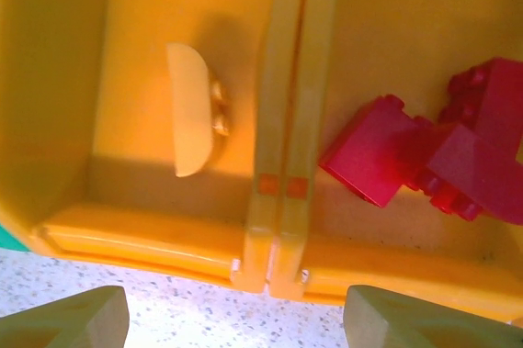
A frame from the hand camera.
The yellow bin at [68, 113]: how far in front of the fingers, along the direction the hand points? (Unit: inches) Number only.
4.2
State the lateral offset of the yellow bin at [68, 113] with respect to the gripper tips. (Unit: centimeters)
left by 8.4
